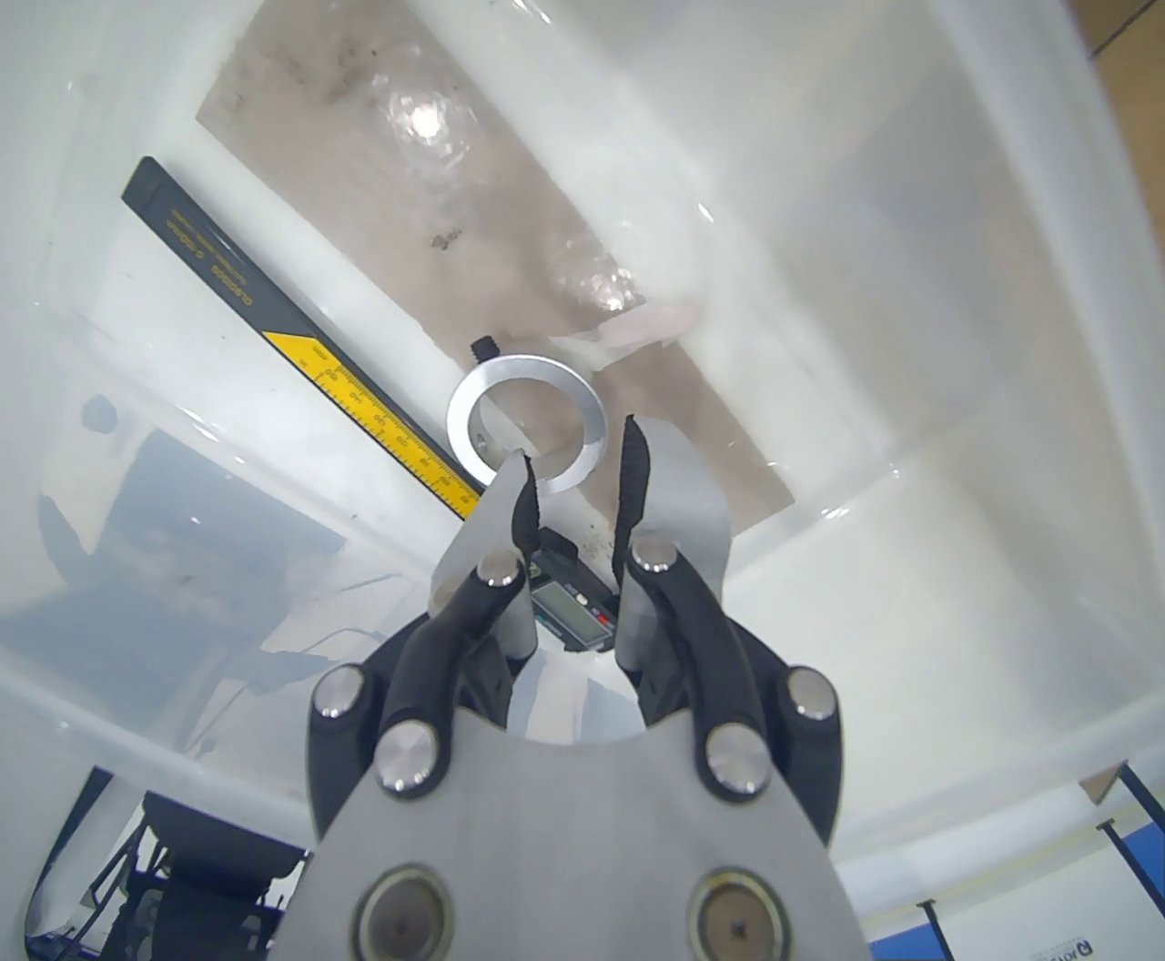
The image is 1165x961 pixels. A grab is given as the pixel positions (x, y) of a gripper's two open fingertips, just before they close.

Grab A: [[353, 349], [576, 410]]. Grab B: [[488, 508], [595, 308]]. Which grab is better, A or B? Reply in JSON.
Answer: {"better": "B", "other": "finger_hits_object"}

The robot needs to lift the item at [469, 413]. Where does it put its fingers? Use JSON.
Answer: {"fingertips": [[422, 378], [636, 438]]}

